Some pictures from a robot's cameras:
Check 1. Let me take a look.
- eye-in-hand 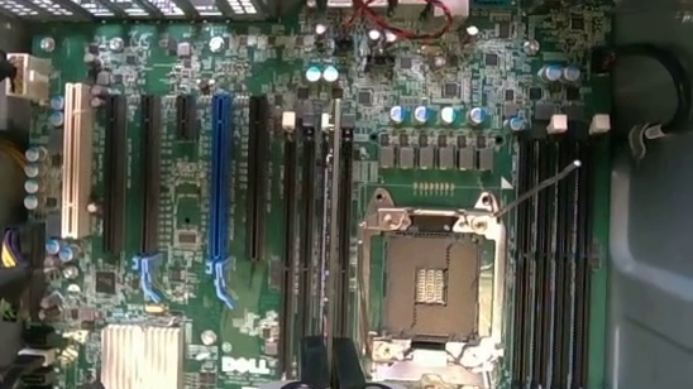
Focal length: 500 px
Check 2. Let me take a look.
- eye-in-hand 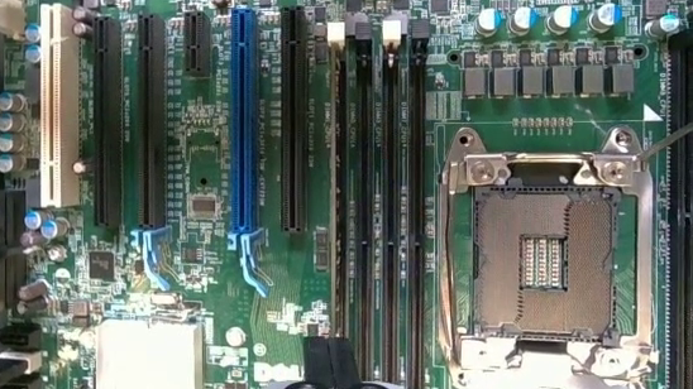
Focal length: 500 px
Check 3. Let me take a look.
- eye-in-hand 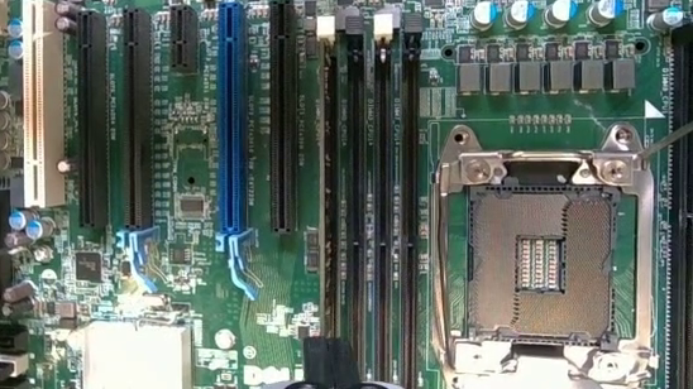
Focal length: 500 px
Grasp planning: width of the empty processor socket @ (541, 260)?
4.8cm.

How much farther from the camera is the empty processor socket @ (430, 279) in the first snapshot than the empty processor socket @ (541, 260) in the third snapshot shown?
8.4cm.

